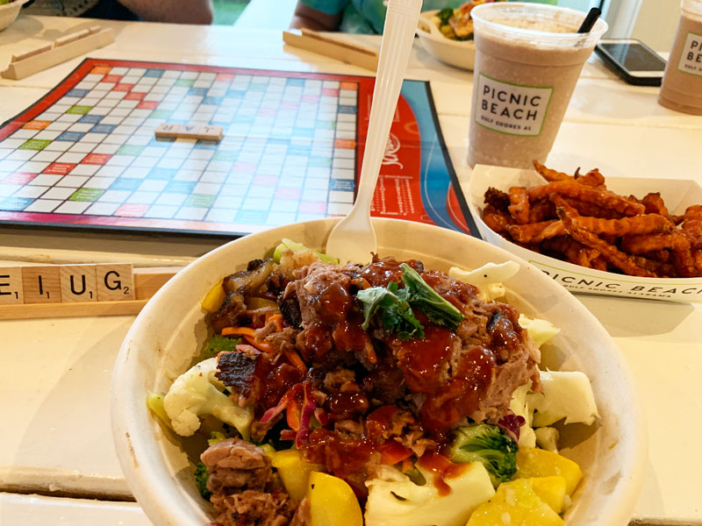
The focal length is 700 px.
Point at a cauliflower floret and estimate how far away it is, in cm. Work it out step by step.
Position in the image: (203, 401)
Opposite edges: (170, 388), (251, 420)
Apparent size = sqrt((251 - 170)^2 + (420 - 388)^2) = 87 px
Physical size ≈ 3.5 cm
Depth = focal length * physical size / apparent size = 700 * 3.5 / 87 = 28.2 cm
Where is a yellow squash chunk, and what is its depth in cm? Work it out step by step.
Position in the image: (547, 466)
Opposite edges: (517, 457), (582, 477)
Apparent size = sqrt((582 - 517)^2 + (477 - 457)^2) = 68 px
Physical size ≈ 2.7 cm
Depth = focal length * physical size / apparent size = 700 * 2.7 / 68 = 27.8 cm
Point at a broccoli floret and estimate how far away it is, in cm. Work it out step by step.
Position in the image: (486, 450)
Opposite edges: (455, 432), (516, 467)
Apparent size = sqrt((516 - 455)^2 + (467 - 432)^2) = 70 px
Physical size ≈ 2.7 cm
Depth = focal length * physical size / apparent size = 700 * 2.7 / 70 = 27.0 cm
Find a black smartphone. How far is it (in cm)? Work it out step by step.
Position in the image: (633, 60)
Opposite edges: (598, 43), (662, 76)
Apparent size = sqrt((662 - 598)^2 + (76 - 43)^2) = 72 px
Physical size ≈ 7.9 cm
Depth = focal length * physical size / apparent size = 700 * 7.9 / 72 = 76.8 cm
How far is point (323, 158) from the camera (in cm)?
53.0
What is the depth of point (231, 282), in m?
0.324
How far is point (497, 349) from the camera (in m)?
0.278
